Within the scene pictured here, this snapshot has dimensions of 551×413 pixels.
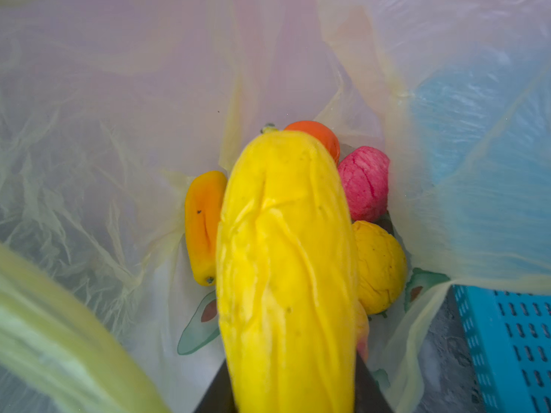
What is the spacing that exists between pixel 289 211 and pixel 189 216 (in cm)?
22.5

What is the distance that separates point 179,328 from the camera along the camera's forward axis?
0.26 m

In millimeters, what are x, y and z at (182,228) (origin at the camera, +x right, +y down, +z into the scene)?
(-112, 24, 315)

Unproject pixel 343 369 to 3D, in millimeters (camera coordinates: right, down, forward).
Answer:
(16, 36, 59)

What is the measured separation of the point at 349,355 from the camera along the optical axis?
6.2 cm

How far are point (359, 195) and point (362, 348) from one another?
11.4cm

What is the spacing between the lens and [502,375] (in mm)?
111

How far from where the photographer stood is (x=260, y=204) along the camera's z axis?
2.70 inches

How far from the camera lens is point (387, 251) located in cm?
18.9

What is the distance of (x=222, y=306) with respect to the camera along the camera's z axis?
0.07 m

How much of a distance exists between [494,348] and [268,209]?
132 millimetres

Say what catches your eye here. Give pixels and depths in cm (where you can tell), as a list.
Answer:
- long yellow fruit (288, 271): 6.1 cm
- orange fruit (318, 135)

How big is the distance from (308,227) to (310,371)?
0.03 meters

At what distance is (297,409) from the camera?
55 millimetres

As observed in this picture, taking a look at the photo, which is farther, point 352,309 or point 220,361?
point 220,361

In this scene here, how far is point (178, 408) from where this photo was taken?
0.750 feet

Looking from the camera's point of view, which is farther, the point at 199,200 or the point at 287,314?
the point at 199,200

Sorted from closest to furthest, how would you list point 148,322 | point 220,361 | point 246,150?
point 246,150
point 220,361
point 148,322
